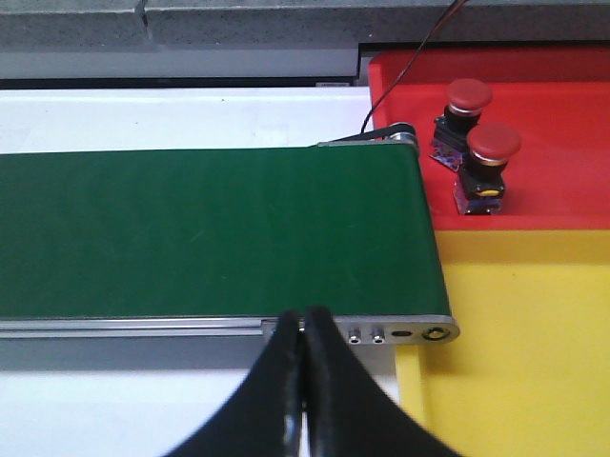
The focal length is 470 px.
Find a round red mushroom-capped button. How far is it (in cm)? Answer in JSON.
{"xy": [469, 94], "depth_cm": 39.1}
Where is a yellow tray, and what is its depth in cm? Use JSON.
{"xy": [519, 386], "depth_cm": 30.7}
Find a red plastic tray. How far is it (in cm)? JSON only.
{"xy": [551, 90], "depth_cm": 51.3}
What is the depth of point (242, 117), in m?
0.51
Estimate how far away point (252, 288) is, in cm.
28.8
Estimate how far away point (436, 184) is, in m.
0.43
